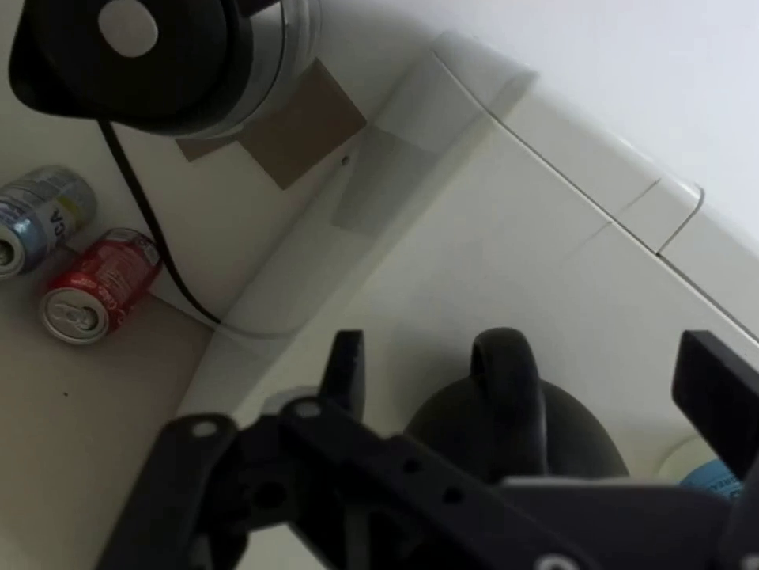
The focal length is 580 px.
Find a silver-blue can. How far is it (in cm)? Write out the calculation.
Location: (28, 218)
Endpoints: (5, 185), (44, 261)
Size in pixels = √((44 − 5)² + (261 − 185)²) = 85 px
True size ≈ 6.8 cm
Depth = focal length × true size / size in pixels = 580 × 6.8 / 85 = 46.4 cm
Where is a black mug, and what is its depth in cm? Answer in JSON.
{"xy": [518, 428], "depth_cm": 20.8}
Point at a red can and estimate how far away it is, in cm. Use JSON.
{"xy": [107, 280], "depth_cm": 49.3}
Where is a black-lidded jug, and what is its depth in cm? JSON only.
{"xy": [170, 66], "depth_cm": 29.9}
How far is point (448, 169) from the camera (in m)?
0.243
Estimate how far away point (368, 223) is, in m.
0.292
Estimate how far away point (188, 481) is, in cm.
9.3
